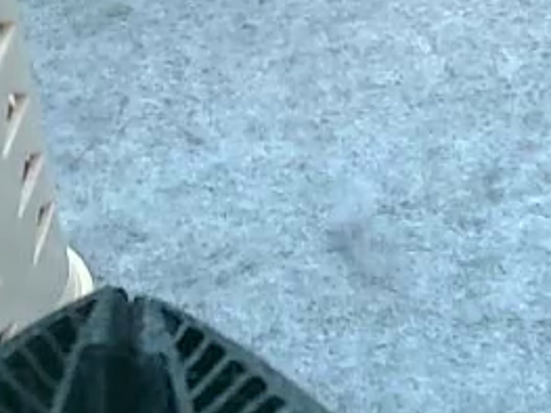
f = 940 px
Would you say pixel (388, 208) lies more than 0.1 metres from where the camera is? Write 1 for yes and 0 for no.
1

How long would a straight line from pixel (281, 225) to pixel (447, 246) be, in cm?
about 4 centimetres

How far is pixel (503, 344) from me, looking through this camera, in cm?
about 21 centimetres

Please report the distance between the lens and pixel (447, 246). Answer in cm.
about 23 centimetres

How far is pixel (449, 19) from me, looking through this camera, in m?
about 0.28 metres

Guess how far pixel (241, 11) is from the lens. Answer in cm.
about 28 centimetres

